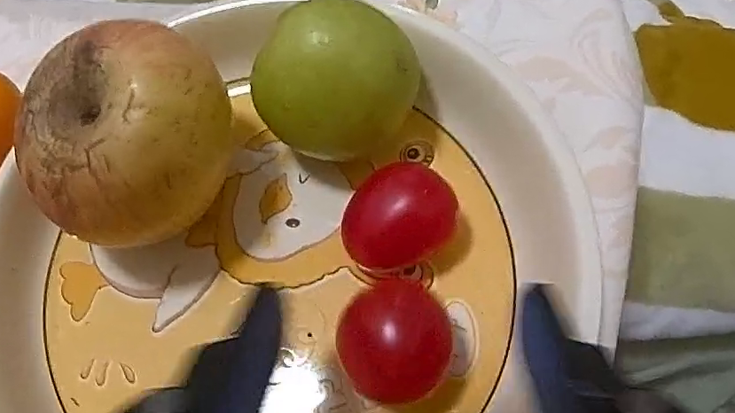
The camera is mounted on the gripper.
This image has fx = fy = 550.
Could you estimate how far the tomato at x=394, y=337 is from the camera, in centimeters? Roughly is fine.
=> 12 centimeters
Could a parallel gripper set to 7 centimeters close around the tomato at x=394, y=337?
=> yep
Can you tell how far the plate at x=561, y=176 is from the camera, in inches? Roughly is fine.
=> 6 inches
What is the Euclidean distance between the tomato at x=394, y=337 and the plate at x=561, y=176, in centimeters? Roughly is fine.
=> 6 centimeters
